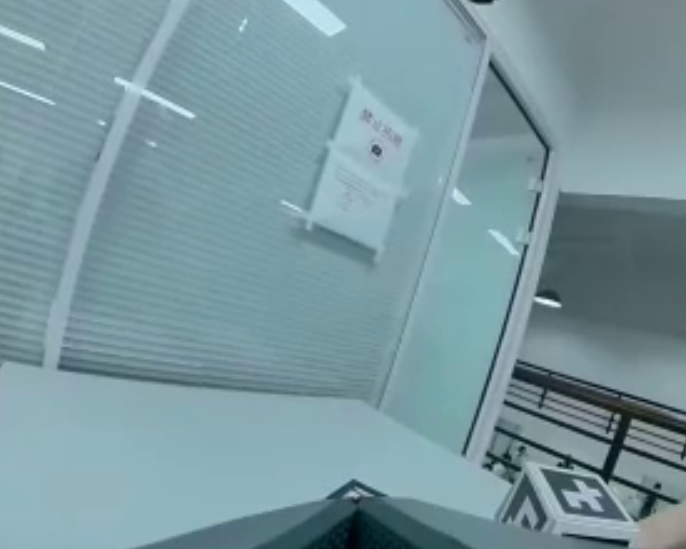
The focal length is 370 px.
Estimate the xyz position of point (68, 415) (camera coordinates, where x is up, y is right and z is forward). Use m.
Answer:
(-0.227, -0.460, 0.528)

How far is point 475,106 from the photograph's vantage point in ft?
4.850

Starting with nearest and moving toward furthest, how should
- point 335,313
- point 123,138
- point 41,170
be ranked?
1. point 41,170
2. point 123,138
3. point 335,313

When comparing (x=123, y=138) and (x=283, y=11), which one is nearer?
(x=123, y=138)

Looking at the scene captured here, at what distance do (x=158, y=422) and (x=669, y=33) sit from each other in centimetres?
328.7

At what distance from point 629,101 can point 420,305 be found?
2026 millimetres

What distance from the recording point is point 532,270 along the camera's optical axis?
2.063 metres

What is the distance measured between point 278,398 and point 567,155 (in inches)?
89.83

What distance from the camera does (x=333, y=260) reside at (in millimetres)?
1161

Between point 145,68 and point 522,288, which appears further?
point 522,288

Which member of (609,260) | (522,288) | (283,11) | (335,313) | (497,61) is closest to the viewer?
(283,11)

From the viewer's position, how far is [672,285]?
14.367 ft

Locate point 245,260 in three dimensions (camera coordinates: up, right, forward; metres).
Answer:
(0.037, -0.256, 0.981)

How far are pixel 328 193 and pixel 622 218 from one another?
4.341 m

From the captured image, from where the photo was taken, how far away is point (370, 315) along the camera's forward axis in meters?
1.294

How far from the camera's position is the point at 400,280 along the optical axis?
1.364m

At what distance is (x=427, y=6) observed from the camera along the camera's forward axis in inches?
49.36

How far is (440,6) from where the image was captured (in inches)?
51.12

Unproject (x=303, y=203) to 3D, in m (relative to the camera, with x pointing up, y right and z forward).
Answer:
(0.203, -0.114, 1.064)

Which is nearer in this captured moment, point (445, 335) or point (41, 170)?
point (41, 170)

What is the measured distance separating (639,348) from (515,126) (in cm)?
536.7

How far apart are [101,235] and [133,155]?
0.190 metres

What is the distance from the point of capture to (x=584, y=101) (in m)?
2.161
